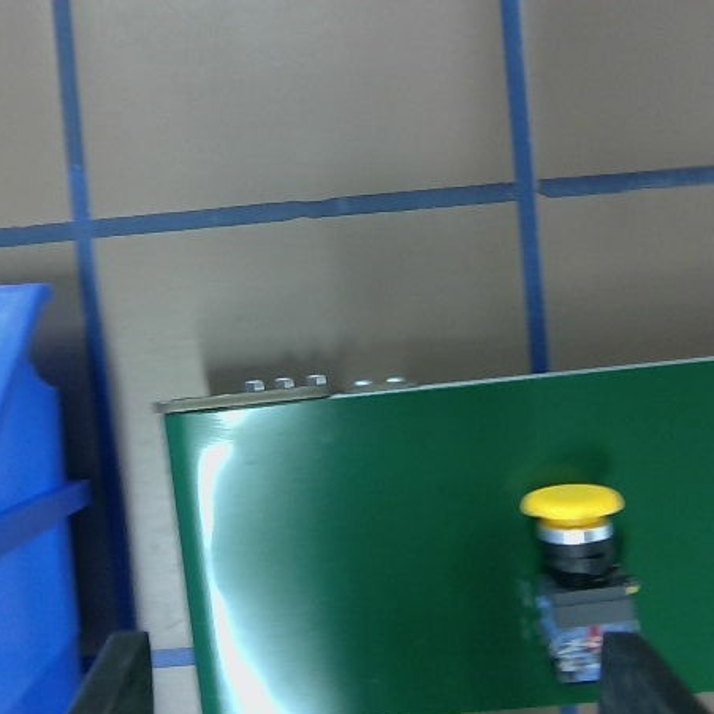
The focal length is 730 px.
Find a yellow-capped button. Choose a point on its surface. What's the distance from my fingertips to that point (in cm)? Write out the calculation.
Where the fingertips would meet: at (382, 646), depth ≈ 16.0 cm
Yellow-capped button: at (572, 505), depth ≈ 31.7 cm
Forward = object depth - fingertip depth = 31.7 - 16.0 = 15.7 cm
Right of the fingertips ≈ 9.4 cm
Down from the fingertips ≈ -0.4 cm
Total distance = √(forward² + right² + down²) = √(15.7² + 9.4² + (-0.4)²) = 18.3 cm
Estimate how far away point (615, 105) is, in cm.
38.9
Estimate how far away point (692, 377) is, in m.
0.327
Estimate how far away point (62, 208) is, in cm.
39.7
